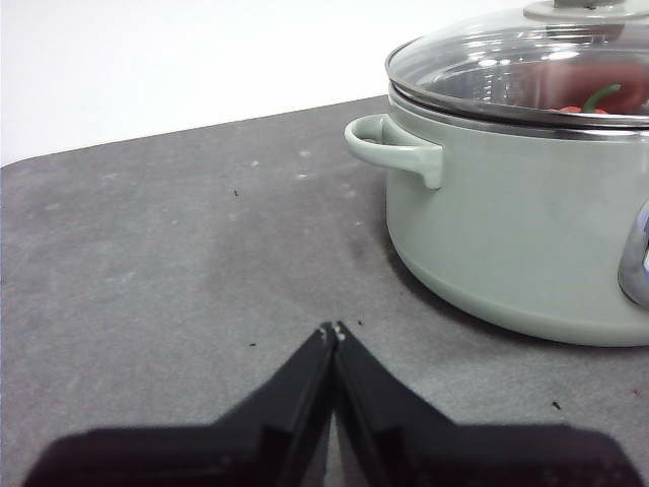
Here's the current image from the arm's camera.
- Estimate depth: the surface at [2, 234]. Measure in mm.
- 486 mm
- Estimate depth: the surface at [73, 350]. Measure in mm.
- 321 mm
- Estimate depth: the surface at [303, 213]. Measure in mm.
- 455 mm
- Estimate depth: the surface at [522, 136]. Measure in mm.
- 210 mm
- Estimate depth: the surface at [248, 212]. Measure in mm.
- 470 mm
- Estimate depth: the surface at [176, 323]. Measure in mm.
- 335 mm
- Please report the distance between the lens and the surface at [124, 85]. Measure in mm.
- 683 mm
- dist the surface at [176, 323] to the surface at [303, 213] (mm)?
- 171 mm
